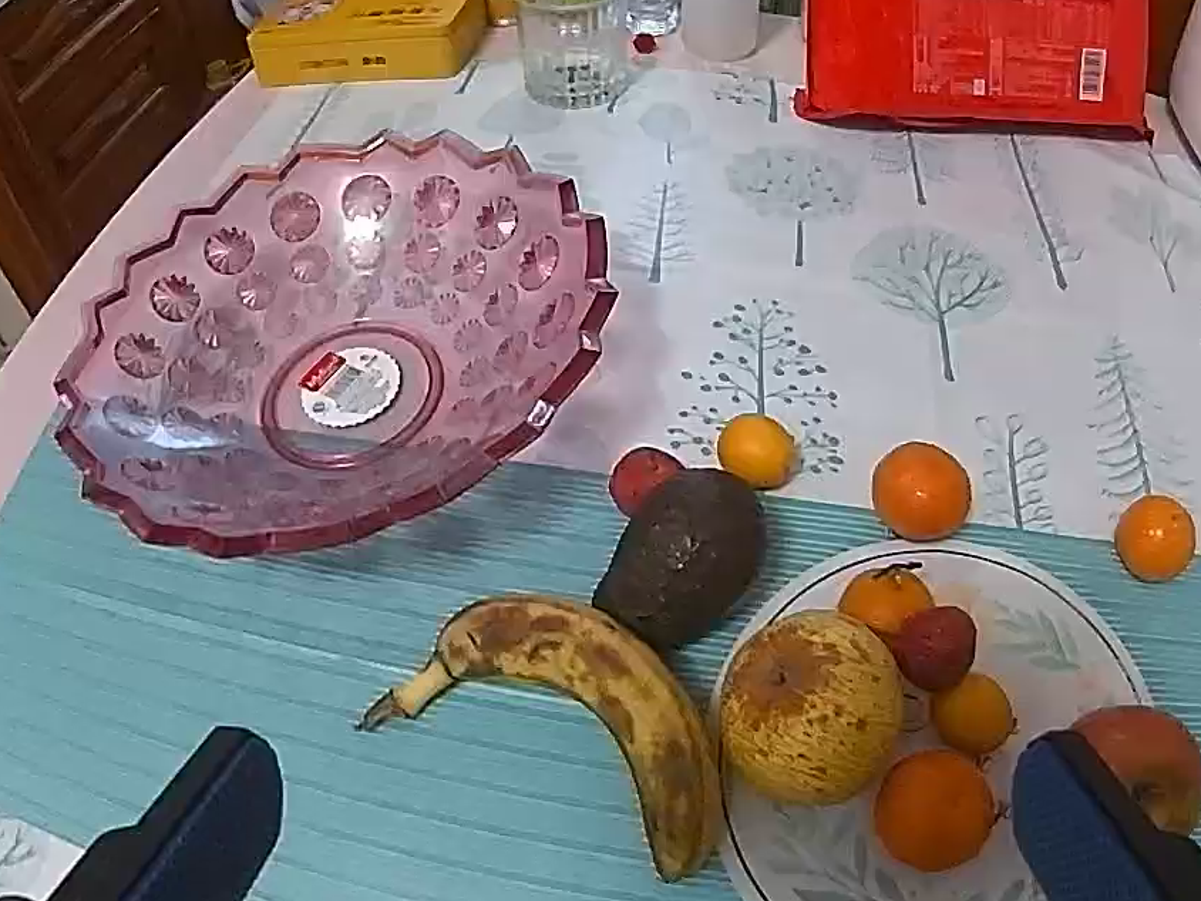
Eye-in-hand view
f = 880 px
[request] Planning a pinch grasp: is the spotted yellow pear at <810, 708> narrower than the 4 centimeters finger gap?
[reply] no
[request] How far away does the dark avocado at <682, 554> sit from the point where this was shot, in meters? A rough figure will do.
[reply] ~0.33 meters
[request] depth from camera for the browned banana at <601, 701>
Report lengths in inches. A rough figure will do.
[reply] ~12 inches
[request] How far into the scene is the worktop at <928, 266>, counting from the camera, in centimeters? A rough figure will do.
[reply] ~50 centimeters
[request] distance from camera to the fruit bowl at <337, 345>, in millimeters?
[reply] ~460 millimeters
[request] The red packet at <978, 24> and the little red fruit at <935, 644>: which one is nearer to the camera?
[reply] the little red fruit
